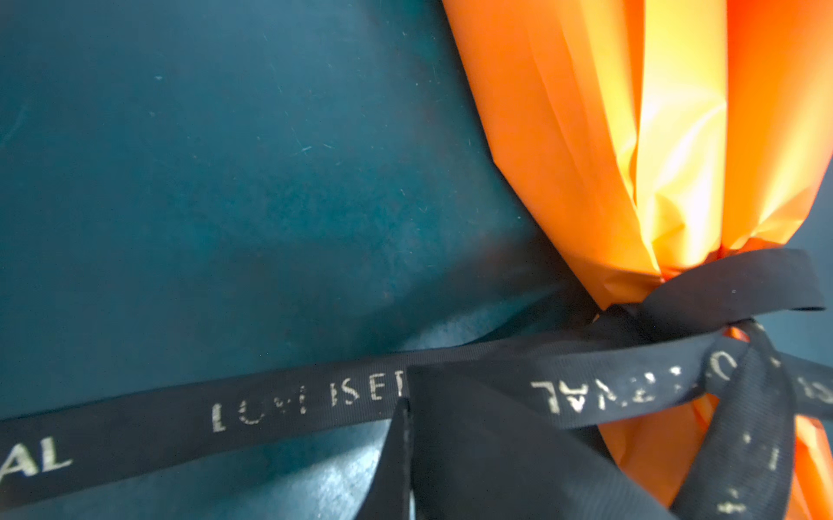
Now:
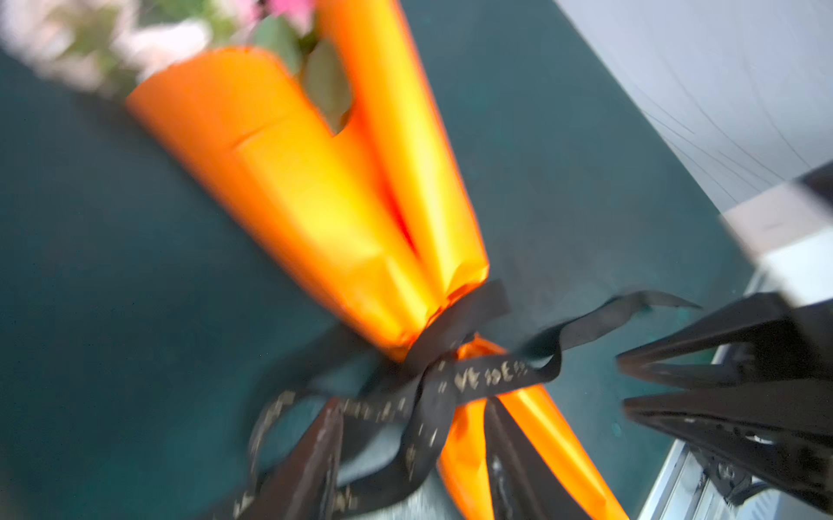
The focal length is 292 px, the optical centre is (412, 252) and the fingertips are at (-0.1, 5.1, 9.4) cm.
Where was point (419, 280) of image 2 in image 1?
[722, 187]
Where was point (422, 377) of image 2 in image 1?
[715, 338]
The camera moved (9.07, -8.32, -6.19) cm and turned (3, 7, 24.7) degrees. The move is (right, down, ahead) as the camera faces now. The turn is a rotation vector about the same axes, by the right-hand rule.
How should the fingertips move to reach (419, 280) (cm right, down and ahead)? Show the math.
In image 1: (722, 187)
Lens distortion: small
Corrected for the turn = (722, 187) rotated by (-3, -7, -24.7) degrees = (607, 107)
Disparity in x = 607 - 419 = 188 px
Pixels from centre = 607 - 412 = 195 px
Depth = (focal length * move right - pixels from centre * move ahead) / disparity = (292 * 9.07 - 195 * (-6.19)) / 188 = (2648.44 - (-1207.05)) / 188 = 3855.49 / 188 = 20.5 cm
Right of the camera ≈ 0.5 cm
Down from the camera ≈ 1.8 cm
From the fingertips = (right, down, depth) - fingertips = (0.5, 1.8, 20.5) - (-0.1, 5.1, 9.4) = (0.6, -3.3, 11.1) cm
Between the fingers? no
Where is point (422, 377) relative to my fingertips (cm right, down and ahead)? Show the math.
In image 1: (715, 338)
Lens distortion: small
Corrected for the turn = (715, 338) rotated by (-3, -7, -24.7) degrees = (661, 230)
Disparity in x = 661 - 422 = 239 px
Pixels from centre = 661 - 412 = 249 px
Depth = (focal length * move right - pixels from centre * move ahead) / disparity = (292 * 9.07 - 249 * (-6.19)) / 239 = (2648.44 - (-1541.31)) / 239 = 4189.75 / 239 = 17.5 cm
Right of the camera ≈ 0.6 cm
Down from the camera ≈ 7.0 cm
From the fingertips = (right, down, depth) - fingertips = (0.6, 7.0, 17.5) - (-0.1, 5.1, 9.4) = (0.7, 1.9, 8.1) cm
Between the fingers? no
